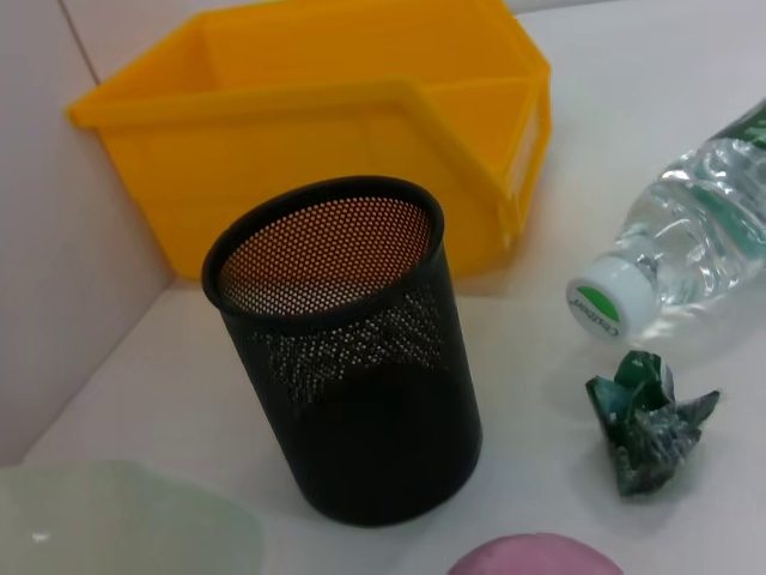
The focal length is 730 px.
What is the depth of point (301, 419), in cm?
24.0
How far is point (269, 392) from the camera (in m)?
0.239
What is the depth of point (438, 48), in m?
0.407
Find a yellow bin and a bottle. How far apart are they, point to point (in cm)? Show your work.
Yellow bin: pixel (261, 101), depth ≈ 32.1 cm
Bottle: pixel (689, 242), depth ≈ 29.3 cm
Offset across the image ≈ 18.7 cm
Depth offset = 32.1 − 29.3 = 2.8 cm
Straight-line distance = √(offset across the image² + depth offset²) = √(18.7² + 2.8²) = 18.9 cm
